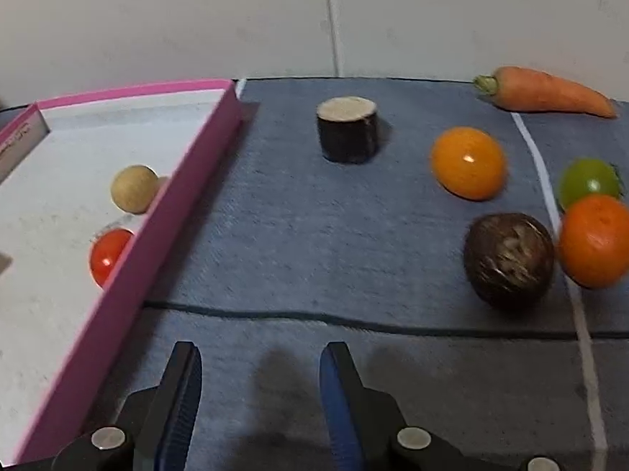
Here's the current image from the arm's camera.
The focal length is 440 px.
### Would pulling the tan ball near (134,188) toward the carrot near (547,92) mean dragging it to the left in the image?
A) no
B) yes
A

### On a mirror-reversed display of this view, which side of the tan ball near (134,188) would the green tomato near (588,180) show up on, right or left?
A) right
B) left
B

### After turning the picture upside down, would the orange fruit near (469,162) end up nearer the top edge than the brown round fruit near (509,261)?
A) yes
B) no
B

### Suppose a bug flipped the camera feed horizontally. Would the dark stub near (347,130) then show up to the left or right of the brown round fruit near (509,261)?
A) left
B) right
B

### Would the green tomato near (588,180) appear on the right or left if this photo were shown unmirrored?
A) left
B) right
B

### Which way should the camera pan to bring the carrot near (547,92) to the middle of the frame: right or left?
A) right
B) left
A

